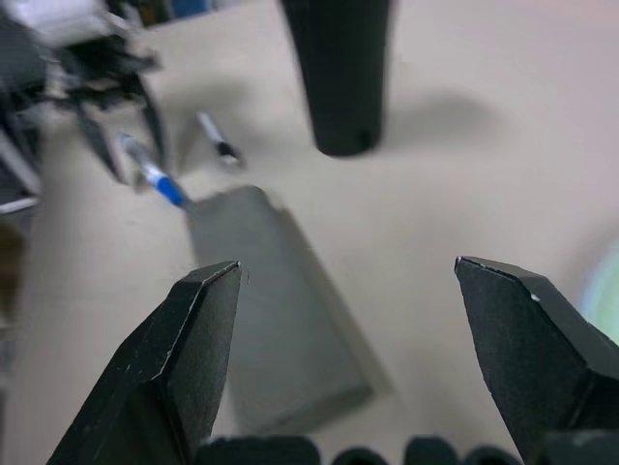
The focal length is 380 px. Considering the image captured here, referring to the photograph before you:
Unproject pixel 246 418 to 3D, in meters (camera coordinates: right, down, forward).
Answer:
(-0.024, 0.076, 0.156)

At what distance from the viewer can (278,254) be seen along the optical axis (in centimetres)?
22.0

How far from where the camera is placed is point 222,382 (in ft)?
0.286

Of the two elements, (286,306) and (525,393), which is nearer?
(525,393)

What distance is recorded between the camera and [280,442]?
51 mm

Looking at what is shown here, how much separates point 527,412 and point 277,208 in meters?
0.215

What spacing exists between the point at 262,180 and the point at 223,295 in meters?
0.213

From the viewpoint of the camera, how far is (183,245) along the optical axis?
0.260 meters

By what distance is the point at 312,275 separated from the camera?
0.699 feet

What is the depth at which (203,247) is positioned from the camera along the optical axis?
0.751ft

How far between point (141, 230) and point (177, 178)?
5.8 cm

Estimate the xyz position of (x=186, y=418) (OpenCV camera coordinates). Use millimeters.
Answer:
(-20, 32, 65)

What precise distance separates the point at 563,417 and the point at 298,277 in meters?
0.152

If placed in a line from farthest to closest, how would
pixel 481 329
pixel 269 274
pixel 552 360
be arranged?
pixel 269 274
pixel 481 329
pixel 552 360

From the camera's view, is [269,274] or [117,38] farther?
[117,38]

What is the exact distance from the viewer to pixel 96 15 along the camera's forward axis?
0.807ft

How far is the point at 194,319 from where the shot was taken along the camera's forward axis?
7.0 centimetres

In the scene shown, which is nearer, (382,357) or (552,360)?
(552,360)

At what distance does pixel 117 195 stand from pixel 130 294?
111 millimetres

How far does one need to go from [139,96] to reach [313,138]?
5.61 inches

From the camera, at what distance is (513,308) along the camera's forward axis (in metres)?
0.076

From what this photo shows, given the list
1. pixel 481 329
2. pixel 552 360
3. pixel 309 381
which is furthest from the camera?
pixel 309 381

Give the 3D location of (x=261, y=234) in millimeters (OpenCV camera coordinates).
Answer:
(-26, 1, 231)
